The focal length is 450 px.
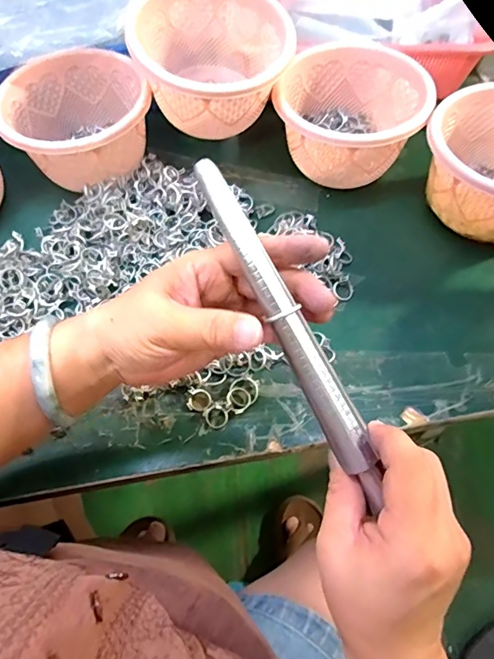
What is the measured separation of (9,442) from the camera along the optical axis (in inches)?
10.36

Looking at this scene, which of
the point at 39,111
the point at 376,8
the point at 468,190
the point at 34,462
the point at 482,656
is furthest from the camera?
the point at 482,656

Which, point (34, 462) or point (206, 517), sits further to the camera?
point (206, 517)

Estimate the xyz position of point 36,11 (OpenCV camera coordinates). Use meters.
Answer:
(-0.206, -0.312, 0.436)

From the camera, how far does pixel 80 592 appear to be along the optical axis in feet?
0.640

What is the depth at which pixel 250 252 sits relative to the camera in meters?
0.234

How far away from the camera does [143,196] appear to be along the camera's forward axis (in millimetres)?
465

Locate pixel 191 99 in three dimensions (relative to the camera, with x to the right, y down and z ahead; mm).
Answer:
(-50, -204, 396)

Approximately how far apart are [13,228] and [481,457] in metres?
1.102

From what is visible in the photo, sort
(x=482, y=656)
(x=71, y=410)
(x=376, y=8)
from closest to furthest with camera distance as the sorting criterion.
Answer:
(x=71, y=410) → (x=376, y=8) → (x=482, y=656)

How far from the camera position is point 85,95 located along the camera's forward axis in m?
0.503

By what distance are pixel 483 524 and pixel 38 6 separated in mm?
1181

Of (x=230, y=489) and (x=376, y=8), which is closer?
(x=376, y=8)

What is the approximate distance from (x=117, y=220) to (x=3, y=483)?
0.249 metres

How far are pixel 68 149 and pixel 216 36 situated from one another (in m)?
0.214

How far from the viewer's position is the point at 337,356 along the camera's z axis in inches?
14.99

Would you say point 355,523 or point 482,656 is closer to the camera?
point 355,523

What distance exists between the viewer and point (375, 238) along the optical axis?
0.445m

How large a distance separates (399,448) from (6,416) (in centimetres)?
21.5

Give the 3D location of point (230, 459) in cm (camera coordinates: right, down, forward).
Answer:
(-1.2, 9.8, 34.2)

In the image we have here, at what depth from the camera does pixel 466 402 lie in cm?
35.8

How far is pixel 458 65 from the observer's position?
0.500 m

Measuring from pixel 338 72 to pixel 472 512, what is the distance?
0.970 metres
